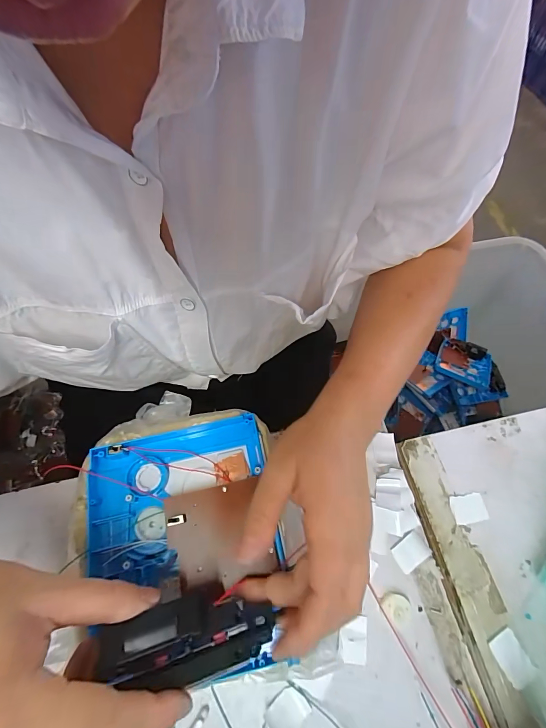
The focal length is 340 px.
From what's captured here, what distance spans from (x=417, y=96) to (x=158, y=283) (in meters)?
0.20

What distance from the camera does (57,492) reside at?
0.984ft

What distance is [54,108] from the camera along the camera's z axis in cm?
15.1

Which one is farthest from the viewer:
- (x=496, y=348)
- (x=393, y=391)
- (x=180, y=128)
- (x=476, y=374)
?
(x=496, y=348)

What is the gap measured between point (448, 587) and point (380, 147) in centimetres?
31.9

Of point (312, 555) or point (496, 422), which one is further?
point (496, 422)

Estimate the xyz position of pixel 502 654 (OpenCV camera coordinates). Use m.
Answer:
(0.159, 0.202, 0.239)

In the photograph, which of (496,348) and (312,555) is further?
(496,348)

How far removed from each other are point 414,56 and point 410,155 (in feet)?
0.16

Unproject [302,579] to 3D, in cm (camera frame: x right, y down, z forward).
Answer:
(1.7, 12.8, 20.4)

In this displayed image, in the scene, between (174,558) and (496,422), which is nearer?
(174,558)

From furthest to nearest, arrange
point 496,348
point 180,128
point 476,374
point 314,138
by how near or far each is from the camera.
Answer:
point 496,348
point 476,374
point 314,138
point 180,128

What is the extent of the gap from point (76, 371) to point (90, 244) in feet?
0.40

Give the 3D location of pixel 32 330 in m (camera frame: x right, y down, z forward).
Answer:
(-0.181, -0.025, 0.259)

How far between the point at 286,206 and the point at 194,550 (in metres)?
0.25

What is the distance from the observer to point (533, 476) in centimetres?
29.1

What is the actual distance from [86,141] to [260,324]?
0.17m

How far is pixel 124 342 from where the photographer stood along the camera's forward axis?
0.889 ft

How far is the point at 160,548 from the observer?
0.25 m

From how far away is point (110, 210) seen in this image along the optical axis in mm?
202

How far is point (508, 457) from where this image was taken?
30.2cm

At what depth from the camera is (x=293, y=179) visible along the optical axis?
216mm

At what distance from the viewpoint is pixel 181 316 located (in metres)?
0.26
